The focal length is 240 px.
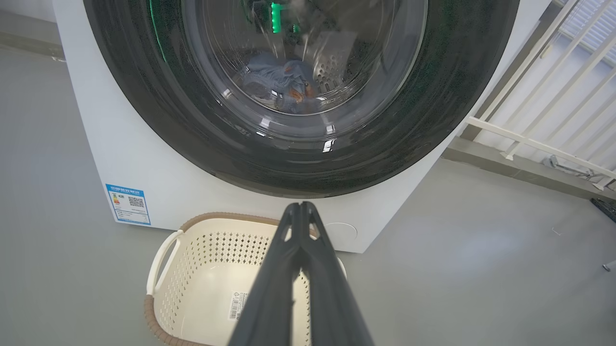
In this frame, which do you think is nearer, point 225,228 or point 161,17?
point 161,17

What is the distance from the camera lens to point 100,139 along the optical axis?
1.096ft

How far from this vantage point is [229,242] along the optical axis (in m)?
0.451

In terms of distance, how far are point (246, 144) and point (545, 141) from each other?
4.174 feet

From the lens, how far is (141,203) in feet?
1.396

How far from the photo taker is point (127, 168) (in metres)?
0.372

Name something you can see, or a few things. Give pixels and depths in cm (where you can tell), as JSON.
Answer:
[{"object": "white railing", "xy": [543, 110], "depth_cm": 86.1}, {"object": "grey floor", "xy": [481, 268], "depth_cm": 67.2}, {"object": "door", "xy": [308, 163], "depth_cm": 35.3}, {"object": "paper label", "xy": [237, 303]}, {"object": "washer", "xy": [144, 163], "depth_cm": 36.7}, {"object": "blue sticker", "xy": [127, 204], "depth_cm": 42.5}]

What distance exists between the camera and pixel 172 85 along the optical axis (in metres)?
0.278

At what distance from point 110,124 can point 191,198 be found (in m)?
0.169

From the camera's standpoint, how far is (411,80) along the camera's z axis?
29.6 cm

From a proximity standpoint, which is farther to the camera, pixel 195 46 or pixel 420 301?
pixel 420 301

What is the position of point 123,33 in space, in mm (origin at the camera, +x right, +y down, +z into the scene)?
(-186, -136, 233)

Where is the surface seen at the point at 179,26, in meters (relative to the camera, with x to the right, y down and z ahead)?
(-0.141, -0.157, 0.258)

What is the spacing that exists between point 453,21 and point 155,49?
32.7 cm

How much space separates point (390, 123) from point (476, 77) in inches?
4.38

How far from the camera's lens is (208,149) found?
1.070 feet

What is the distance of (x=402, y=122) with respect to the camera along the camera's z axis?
0.323 metres
